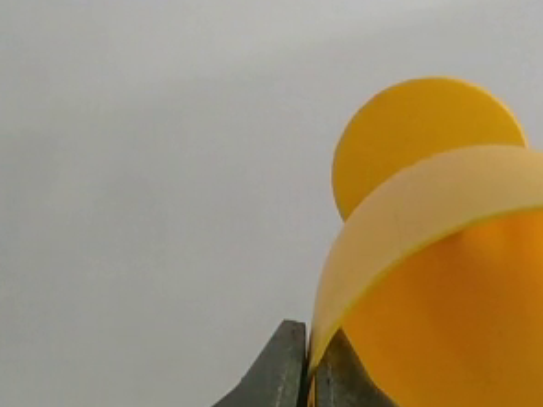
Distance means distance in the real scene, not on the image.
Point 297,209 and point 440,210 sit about 49.1 cm from each other.
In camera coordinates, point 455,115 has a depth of 25.9 cm.
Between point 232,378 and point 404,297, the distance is 53.6 cm.
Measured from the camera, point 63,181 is 49.8 cm away.
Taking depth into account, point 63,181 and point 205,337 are 22.0 cm apart.
